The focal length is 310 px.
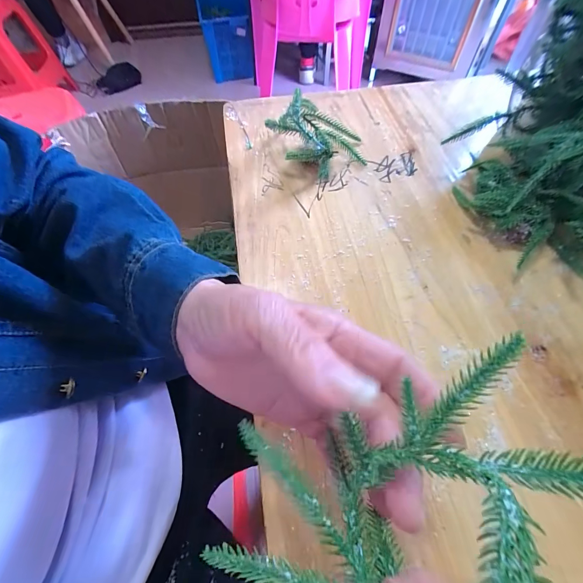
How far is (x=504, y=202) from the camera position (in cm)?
29.4

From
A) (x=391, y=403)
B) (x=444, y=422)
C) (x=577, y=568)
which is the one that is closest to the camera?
(x=444, y=422)

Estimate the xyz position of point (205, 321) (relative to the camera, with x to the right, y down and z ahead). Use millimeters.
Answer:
(-43, 15, 152)

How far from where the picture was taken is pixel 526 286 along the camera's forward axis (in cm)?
29.0

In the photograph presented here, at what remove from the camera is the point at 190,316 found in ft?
0.534

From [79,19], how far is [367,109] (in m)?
2.250

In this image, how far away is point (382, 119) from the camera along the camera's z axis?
1.398ft

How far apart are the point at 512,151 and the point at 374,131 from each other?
0.168 meters

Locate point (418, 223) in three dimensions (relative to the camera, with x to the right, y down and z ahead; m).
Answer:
(0.138, -0.074, 0.332)

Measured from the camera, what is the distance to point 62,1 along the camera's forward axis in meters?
1.706

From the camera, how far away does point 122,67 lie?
187.7 cm

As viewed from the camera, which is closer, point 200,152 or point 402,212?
point 402,212

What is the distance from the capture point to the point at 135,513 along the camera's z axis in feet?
0.847

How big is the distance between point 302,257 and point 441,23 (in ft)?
6.373

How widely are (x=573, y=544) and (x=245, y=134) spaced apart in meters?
0.497

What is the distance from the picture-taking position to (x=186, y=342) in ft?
0.564

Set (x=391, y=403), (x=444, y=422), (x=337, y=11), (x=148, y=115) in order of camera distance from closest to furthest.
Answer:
(x=444, y=422)
(x=391, y=403)
(x=148, y=115)
(x=337, y=11)

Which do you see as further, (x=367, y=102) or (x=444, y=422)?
(x=367, y=102)

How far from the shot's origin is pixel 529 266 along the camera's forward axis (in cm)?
30.0

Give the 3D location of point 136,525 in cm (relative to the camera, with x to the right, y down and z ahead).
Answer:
(-13.0, 19.7, 25.8)

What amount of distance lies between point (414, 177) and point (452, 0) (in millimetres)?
1712

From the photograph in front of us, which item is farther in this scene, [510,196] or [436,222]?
[436,222]

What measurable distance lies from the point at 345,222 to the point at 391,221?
51 millimetres
